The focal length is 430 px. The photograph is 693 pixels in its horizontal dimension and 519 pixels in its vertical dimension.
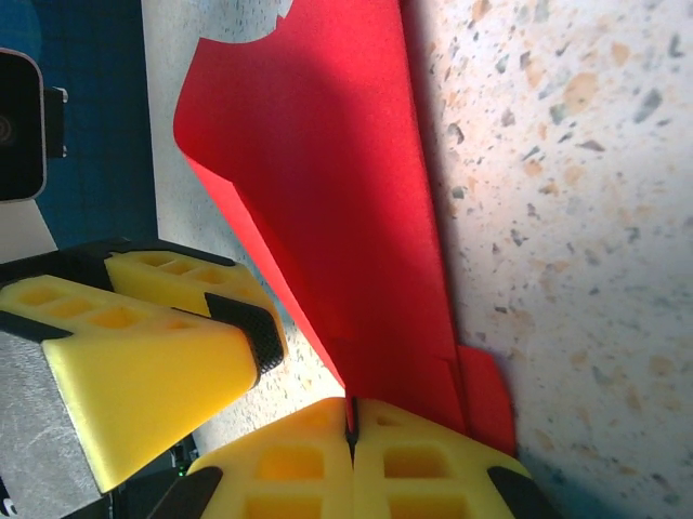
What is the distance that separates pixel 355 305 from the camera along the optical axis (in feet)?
0.311

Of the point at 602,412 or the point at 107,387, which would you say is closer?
the point at 602,412

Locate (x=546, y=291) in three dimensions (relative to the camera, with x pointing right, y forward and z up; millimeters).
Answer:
(29, 62, -4)

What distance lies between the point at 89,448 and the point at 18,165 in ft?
0.301

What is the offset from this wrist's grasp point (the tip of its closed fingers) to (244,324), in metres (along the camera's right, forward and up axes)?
(-0.029, 0.018, 0.019)

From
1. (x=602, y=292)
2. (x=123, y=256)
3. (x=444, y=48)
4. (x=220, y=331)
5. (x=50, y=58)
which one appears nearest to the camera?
(x=602, y=292)

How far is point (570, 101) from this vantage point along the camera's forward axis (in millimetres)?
56

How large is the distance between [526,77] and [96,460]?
0.105 metres

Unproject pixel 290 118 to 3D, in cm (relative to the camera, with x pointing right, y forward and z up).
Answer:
(-1.4, 10.5, 3.6)

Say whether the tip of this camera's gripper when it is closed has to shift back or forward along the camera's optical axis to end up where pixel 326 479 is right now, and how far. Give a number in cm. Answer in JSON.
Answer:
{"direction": "back", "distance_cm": 3.3}

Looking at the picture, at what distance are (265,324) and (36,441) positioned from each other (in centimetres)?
5.5

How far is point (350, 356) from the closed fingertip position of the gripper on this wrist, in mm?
14

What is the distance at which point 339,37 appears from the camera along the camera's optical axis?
0.088m

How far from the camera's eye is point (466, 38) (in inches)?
2.80

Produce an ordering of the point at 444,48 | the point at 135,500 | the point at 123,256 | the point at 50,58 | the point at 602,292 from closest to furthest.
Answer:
1. the point at 602,292
2. the point at 444,48
3. the point at 123,256
4. the point at 135,500
5. the point at 50,58

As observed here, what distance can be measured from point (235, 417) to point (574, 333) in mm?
242

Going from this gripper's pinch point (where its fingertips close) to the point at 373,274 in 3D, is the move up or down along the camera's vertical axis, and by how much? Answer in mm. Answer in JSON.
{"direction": "up", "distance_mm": 32}

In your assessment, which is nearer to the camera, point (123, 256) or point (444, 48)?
point (444, 48)

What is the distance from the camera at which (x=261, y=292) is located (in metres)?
0.122

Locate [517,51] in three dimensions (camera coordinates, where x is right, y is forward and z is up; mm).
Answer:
(25, 63, 32)

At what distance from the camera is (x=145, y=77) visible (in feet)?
1.944

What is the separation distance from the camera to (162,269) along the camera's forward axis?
0.421 ft

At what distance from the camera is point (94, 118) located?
581 millimetres

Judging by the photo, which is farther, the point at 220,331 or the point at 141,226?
the point at 141,226

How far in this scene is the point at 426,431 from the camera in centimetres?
7.3

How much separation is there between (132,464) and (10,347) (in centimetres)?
3.4

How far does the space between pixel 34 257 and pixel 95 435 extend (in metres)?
0.071
